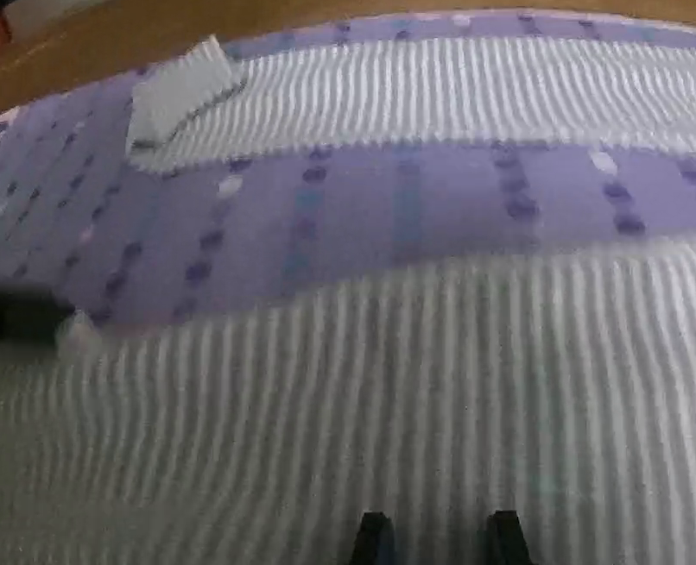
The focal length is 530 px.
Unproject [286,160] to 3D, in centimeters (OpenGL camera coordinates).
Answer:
(-3.3, 6.5, -27.7)

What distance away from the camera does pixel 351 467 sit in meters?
0.139

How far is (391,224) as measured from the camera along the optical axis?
222mm

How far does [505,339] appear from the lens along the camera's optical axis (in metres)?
0.154

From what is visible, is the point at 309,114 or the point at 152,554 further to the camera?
the point at 309,114

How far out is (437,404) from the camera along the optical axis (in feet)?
0.476

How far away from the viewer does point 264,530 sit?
5.17 inches

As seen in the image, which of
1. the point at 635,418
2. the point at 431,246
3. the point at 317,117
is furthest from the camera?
the point at 317,117

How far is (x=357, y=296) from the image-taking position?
0.178m

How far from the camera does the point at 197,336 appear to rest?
18.2cm

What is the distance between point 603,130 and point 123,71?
39.3cm

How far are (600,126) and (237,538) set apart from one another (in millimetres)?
239

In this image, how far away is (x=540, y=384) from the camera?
14.2 centimetres

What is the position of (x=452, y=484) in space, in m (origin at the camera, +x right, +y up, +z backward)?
(0.027, -0.052, -0.128)

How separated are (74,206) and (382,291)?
0.794ft

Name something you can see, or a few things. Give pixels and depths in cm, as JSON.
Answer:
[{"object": "pale ribbed garment", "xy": [507, 417], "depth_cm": 13.7}]

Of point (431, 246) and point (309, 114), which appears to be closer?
point (431, 246)

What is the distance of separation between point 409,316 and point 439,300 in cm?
1.1
